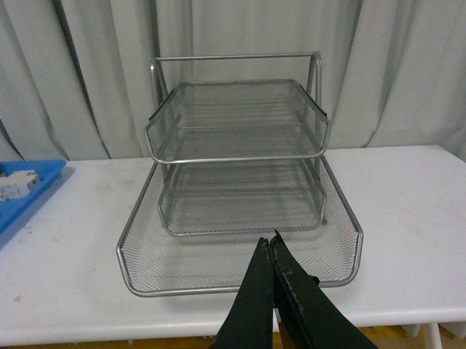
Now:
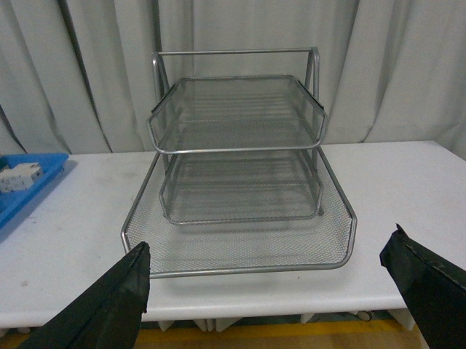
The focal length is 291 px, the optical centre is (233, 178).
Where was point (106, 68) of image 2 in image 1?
[104, 74]
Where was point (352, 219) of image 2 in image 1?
[358, 234]
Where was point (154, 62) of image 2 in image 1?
[152, 67]
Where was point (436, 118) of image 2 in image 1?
[441, 123]
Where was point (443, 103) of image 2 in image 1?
[448, 107]
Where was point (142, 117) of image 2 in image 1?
[140, 123]
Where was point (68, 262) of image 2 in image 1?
[64, 275]
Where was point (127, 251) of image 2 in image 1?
[122, 268]
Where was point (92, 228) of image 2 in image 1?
[88, 239]
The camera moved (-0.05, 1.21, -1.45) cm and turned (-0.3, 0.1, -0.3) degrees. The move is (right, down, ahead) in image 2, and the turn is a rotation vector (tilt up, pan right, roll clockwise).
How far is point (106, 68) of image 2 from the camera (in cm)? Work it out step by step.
In image 1: (104, 74)
Lens distortion: small
Without the rotation = (104, 74) rotated by (0.3, -0.1, 0.3) degrees = (104, 72)
Disparity in y = 72 − 68 = 4 px, too small to triangulate
Estimated depth ≈ 63.2 cm
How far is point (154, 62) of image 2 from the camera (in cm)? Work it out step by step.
In image 1: (152, 67)
Lens distortion: small
Without the rotation = (152, 67) rotated by (0.3, -0.1, 0.3) degrees = (152, 65)
Disparity in y = 65 − 62 = 3 px, too small to triangulate
Estimated depth ≈ 49.3 cm
